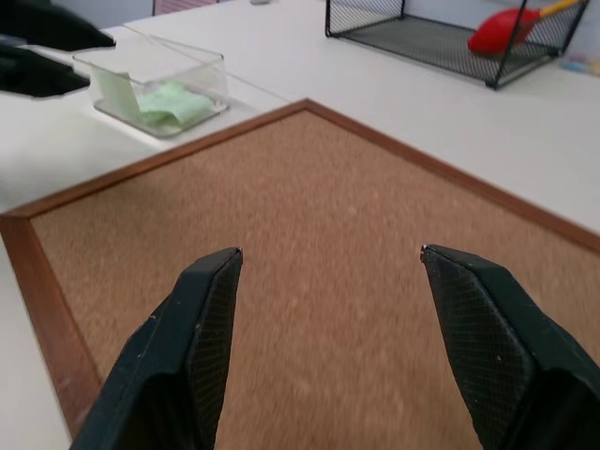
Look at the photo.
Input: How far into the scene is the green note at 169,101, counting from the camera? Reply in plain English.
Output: Around 35.6cm.
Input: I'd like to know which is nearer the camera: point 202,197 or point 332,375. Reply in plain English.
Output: Point 332,375, I think.
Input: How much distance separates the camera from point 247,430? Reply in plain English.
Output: About 15.1cm from the camera.
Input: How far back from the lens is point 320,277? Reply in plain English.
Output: About 21.1cm from the camera.
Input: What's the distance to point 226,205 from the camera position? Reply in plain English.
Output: Approximately 26.1cm.
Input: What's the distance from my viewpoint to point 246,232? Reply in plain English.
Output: I'd say 24.0cm.
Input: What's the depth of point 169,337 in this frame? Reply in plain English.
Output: About 6.3cm.
